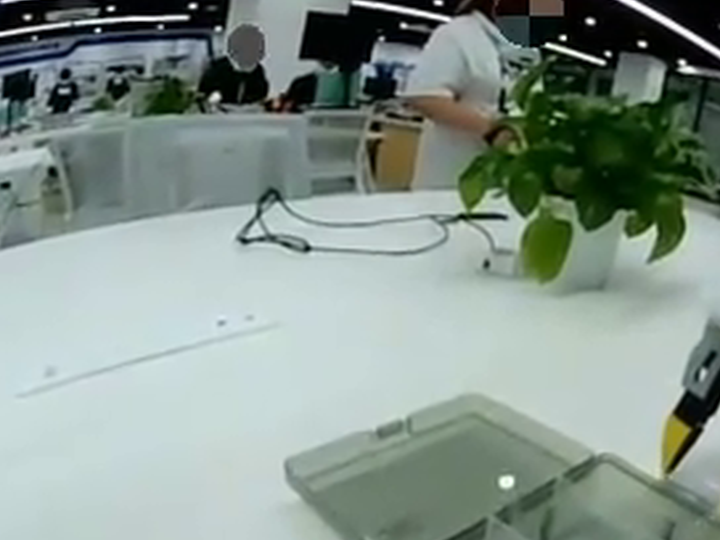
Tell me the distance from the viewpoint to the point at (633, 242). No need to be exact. Roughly 1082 millimetres.
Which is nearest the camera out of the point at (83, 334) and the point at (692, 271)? The point at (83, 334).
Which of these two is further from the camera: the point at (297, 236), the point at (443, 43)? The point at (443, 43).
